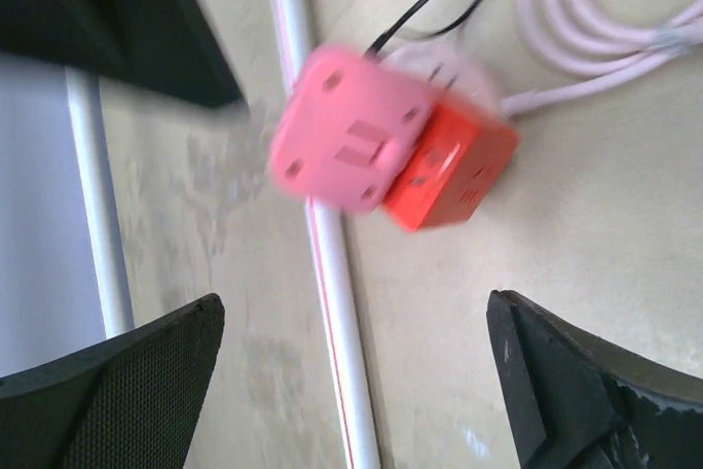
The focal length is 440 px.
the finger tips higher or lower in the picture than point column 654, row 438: higher
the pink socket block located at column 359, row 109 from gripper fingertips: 3 inches
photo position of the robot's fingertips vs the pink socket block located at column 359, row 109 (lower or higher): lower
